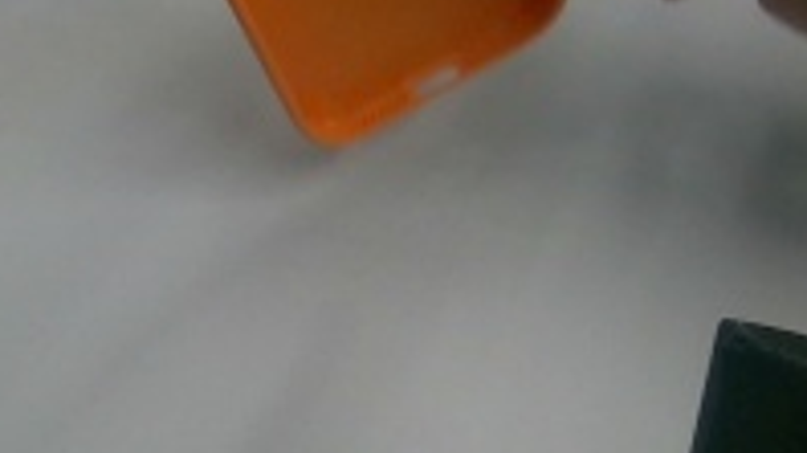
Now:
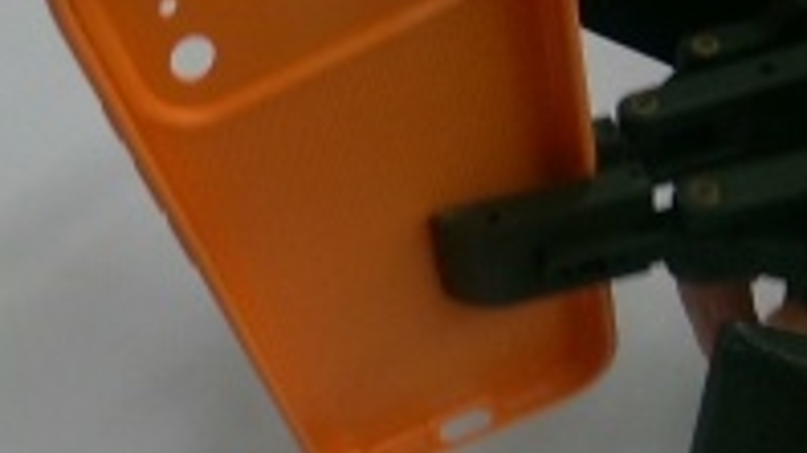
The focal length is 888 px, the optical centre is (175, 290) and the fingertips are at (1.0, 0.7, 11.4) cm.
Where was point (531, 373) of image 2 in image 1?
[491, 20]
